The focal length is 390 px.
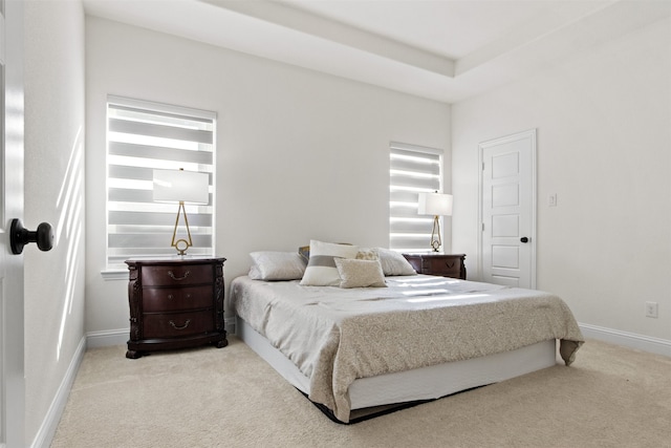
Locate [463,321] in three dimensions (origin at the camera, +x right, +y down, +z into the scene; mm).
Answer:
(757, 575, 2328)

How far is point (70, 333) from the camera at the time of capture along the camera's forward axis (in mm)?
2488

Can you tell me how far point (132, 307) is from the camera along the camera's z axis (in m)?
3.06

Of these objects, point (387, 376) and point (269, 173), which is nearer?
point (387, 376)

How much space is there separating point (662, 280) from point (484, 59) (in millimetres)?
2580

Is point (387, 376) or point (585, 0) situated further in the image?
point (585, 0)

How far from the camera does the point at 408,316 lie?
7.16ft

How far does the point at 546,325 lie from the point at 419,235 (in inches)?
99.9

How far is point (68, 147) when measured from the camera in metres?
2.50

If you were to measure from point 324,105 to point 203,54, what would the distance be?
4.33 feet

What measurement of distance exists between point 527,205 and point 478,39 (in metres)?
1.81

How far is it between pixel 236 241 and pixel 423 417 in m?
2.41

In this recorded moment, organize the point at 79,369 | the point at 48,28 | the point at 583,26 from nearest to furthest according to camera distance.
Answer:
the point at 48,28 < the point at 79,369 < the point at 583,26

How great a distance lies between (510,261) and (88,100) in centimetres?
448

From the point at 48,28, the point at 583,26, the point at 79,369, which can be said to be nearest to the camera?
the point at 48,28

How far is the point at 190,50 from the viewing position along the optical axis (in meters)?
3.66

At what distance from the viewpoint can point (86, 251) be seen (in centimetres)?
326

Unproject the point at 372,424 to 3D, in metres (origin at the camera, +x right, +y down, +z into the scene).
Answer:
(0.19, 1.00, 1.98)

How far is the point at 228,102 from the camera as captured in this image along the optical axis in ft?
12.6

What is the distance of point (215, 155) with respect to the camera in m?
3.77

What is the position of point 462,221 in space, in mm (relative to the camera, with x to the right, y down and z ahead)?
(1661, -27, 5148)

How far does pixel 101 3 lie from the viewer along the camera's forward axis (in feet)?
10.2

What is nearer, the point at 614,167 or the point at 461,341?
the point at 461,341
